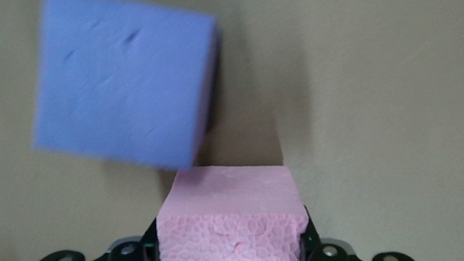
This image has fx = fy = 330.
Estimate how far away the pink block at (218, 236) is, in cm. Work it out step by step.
True size ~ 5.3 cm
Opposite edges: (158, 236), (299, 236)
Size in pixels = 299 - 158 = 141 px
Depth = focal length * true size / size in pixels = 330 * 5.3 / 141 = 12.4 cm
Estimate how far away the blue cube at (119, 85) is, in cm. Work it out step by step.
True size ~ 5.9 cm
Opposite edges: (109, 157), (133, 1)
Size in pixels = sqrt((133 - 109)**2 + (157 - 1)**2) = 158 px
Depth = focal length * true size / size in pixels = 330 * 5.9 / 158 = 12.3 cm
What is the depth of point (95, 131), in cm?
12.1
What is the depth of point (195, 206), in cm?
13.0
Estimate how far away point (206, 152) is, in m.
0.188
